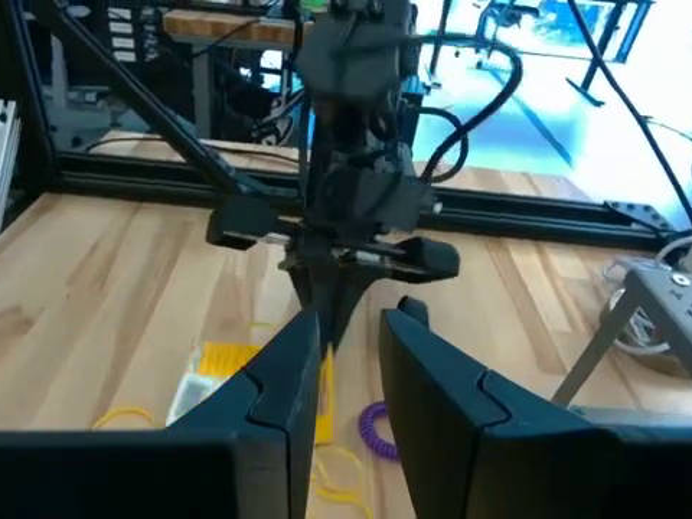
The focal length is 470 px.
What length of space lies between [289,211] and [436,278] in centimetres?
22.4

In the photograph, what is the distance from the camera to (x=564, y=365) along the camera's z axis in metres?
0.403

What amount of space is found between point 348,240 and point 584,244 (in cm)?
38.5

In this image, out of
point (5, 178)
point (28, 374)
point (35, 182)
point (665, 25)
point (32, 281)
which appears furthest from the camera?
point (665, 25)

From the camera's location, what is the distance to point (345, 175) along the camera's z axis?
288 millimetres

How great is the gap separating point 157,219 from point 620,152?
3258 millimetres

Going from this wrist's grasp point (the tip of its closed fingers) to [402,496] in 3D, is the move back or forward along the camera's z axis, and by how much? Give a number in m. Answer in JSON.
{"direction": "forward", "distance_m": 0.185}

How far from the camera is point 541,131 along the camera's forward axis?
10.464 feet

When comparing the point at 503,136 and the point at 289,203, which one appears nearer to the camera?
the point at 289,203

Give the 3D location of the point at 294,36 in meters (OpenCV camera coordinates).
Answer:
(-0.149, -0.646, 1.342)

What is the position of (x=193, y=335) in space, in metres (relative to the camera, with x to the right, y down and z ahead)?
(-0.125, 0.062, 0.376)

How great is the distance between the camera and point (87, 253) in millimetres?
439

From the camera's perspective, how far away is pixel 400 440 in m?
0.092

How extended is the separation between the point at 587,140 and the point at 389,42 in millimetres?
3330

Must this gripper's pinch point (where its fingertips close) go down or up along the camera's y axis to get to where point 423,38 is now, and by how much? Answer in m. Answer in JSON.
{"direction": "up", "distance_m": 0.155}

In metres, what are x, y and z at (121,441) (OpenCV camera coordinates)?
(-0.016, 0.013, 0.033)

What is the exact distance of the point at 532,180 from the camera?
2.208 feet

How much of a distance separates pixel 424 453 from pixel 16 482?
0.063 m

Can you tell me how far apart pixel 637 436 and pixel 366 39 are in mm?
281

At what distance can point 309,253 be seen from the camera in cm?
29.7

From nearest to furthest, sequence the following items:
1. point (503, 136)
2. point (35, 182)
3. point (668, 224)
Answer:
point (35, 182), point (668, 224), point (503, 136)

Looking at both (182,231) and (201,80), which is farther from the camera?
(201,80)

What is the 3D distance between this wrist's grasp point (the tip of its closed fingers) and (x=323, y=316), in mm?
220

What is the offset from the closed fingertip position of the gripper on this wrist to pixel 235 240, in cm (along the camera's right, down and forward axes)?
(-8.3, -3.2, 22.4)

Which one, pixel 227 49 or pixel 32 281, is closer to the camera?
pixel 32 281

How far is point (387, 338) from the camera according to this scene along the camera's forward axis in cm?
9.9

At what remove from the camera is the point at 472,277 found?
1.596ft
